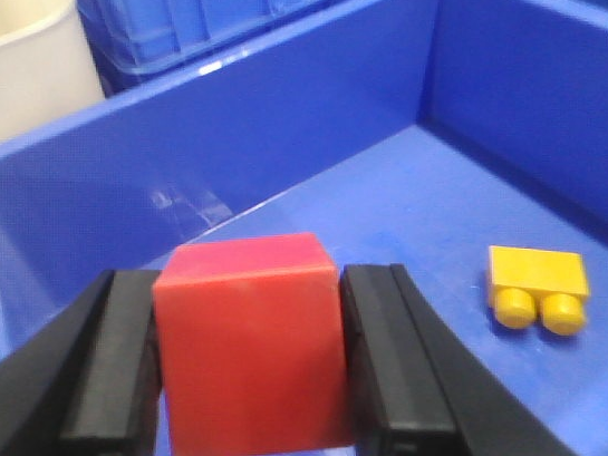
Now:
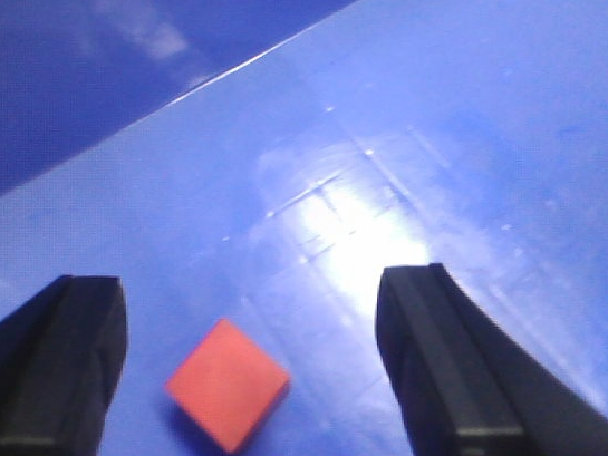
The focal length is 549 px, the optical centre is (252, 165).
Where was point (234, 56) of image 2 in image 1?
[244, 204]
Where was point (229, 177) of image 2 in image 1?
hidden
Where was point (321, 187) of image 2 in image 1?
hidden
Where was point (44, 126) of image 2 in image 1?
[134, 242]
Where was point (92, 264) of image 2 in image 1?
hidden
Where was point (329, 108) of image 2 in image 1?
[301, 232]
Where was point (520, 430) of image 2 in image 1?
on the gripper
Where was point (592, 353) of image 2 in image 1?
hidden
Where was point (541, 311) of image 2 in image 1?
hidden
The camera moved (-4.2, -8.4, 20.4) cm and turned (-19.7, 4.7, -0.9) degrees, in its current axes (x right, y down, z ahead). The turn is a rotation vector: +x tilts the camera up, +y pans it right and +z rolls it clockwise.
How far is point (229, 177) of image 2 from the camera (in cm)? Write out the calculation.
Same point in image 1: hidden, so can't triangulate
Depth ≈ 30.7 cm
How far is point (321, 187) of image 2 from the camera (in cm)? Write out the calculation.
Same point in image 1: hidden, so can't triangulate
Depth ≈ 30.0 cm
